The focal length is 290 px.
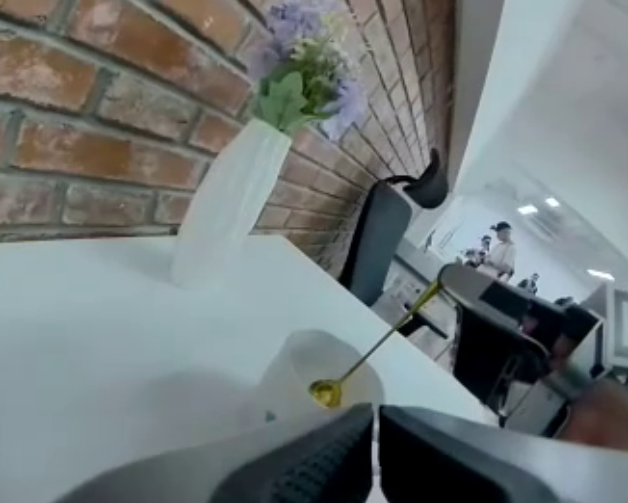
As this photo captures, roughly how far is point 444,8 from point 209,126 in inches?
24.23

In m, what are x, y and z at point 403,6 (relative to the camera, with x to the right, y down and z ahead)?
(0.148, -0.473, 0.447)

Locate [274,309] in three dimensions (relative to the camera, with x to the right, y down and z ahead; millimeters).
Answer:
(-59, 85, 430)

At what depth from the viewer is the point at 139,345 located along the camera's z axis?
0.830 feet

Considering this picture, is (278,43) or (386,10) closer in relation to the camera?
(278,43)

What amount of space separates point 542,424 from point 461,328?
10.2cm

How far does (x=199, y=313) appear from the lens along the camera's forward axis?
33.4 cm

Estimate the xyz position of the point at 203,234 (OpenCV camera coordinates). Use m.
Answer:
(-0.122, -0.019, 0.320)

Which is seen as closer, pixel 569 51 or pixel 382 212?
pixel 382 212

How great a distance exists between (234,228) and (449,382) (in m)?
0.53

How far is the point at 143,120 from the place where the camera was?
291 millimetres

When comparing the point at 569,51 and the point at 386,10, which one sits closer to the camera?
the point at 386,10

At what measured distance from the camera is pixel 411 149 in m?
1.12

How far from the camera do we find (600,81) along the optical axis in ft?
5.56

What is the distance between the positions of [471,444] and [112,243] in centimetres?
40.8

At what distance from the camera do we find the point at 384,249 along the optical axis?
1067 millimetres

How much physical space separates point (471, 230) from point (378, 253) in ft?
11.44

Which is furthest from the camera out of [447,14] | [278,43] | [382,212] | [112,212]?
[382,212]

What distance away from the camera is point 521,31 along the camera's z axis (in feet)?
1.98

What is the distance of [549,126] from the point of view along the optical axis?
2262mm

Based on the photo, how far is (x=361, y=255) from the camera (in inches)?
34.28

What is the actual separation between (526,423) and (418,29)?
2.428 ft

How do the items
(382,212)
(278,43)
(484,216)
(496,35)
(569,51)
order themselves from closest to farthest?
(278,43) < (496,35) < (382,212) < (569,51) < (484,216)
